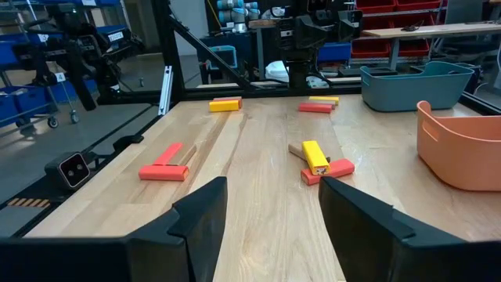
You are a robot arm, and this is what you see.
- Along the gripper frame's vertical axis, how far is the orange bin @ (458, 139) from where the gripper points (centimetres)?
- 4.3 cm down
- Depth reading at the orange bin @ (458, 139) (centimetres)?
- About 28.8 cm
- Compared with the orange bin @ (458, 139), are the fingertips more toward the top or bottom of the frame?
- Bottom
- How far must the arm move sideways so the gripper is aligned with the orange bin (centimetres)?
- 22.6 cm to the right
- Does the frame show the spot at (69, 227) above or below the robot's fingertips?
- Below
